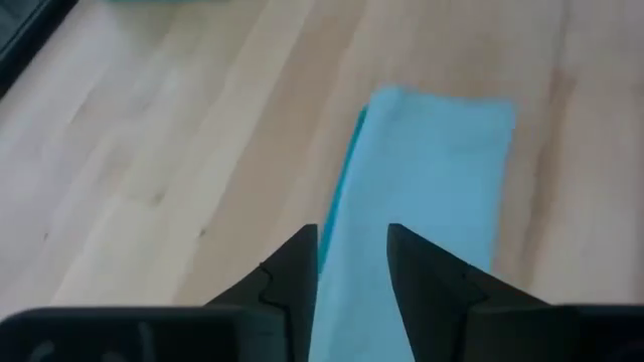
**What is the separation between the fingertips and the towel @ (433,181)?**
The towel @ (433,181) is 106 millimetres away.

